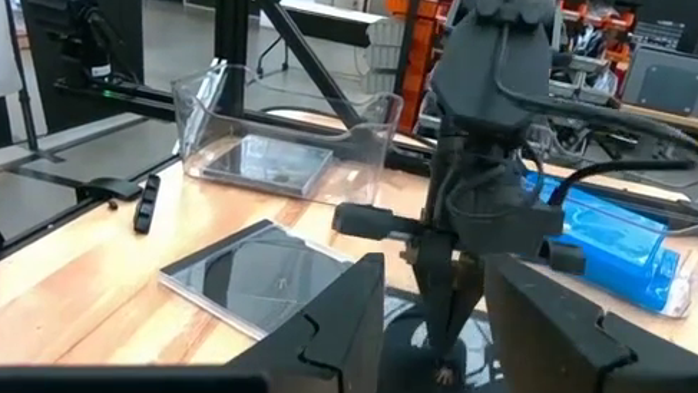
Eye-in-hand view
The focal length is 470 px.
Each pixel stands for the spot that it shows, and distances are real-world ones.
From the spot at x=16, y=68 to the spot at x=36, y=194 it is 678 millimetres.
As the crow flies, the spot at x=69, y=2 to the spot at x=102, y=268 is 461 millimetres.
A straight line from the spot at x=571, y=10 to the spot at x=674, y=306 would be 1817 millimetres long.
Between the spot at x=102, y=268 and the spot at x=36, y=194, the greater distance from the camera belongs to the spot at x=36, y=194.
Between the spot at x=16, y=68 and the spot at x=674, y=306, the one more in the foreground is the spot at x=674, y=306.
